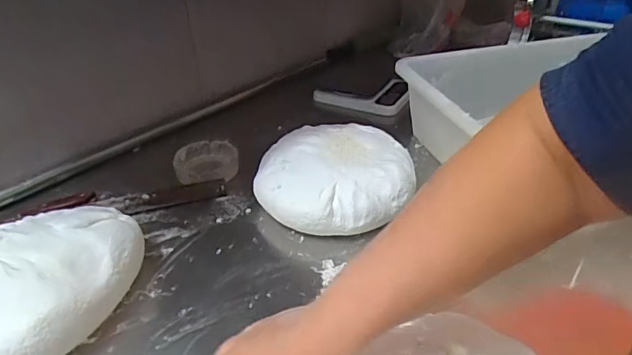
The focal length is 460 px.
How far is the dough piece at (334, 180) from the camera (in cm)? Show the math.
Edge pixels: (253, 179), (416, 179)
Real size ≈ 24.8 cm
Size in pixels = 416 - 253 = 163 px
Depth = focal length * real size / size in pixels = 460 * 24.8 / 163 = 70.0 cm
